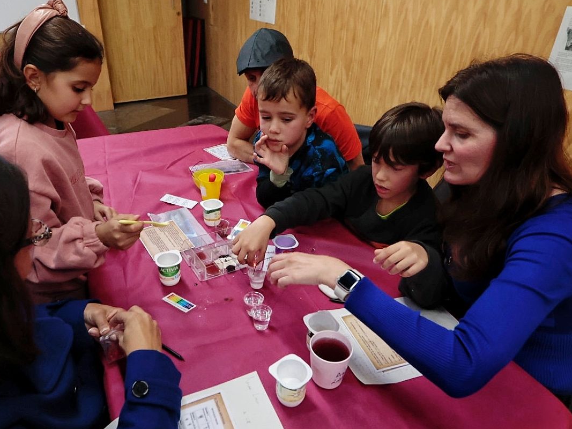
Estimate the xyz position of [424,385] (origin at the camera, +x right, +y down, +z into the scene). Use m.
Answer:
(0.33, 0.41, 0.95)

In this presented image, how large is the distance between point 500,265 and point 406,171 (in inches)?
18.7

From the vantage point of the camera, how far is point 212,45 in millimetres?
6213

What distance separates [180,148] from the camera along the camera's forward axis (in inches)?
90.8

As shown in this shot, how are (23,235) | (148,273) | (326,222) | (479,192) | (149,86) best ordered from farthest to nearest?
1. (149,86)
2. (326,222)
3. (148,273)
4. (479,192)
5. (23,235)

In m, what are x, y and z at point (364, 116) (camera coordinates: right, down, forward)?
(0.60, -0.76, 3.19)

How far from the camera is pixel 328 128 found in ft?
6.73

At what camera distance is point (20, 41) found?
1.27m

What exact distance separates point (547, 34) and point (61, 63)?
6.86ft

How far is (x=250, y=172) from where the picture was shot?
6.74 ft

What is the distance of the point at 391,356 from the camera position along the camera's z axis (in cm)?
102

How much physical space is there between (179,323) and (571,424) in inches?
37.6

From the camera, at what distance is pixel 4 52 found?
1306 mm

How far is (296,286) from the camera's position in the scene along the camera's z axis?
4.10ft

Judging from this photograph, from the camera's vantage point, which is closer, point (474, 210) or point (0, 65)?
point (474, 210)

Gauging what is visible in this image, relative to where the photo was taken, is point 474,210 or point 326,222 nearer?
point 474,210

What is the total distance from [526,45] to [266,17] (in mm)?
2990

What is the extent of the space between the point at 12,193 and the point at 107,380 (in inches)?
19.9

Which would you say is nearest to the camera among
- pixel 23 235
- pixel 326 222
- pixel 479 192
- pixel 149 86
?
pixel 23 235

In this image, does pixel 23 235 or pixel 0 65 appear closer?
pixel 23 235

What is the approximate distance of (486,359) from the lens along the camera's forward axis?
2.66 feet

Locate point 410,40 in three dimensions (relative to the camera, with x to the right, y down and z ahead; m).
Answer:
(0.79, -1.11, 2.64)

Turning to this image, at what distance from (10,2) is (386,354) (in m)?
5.96
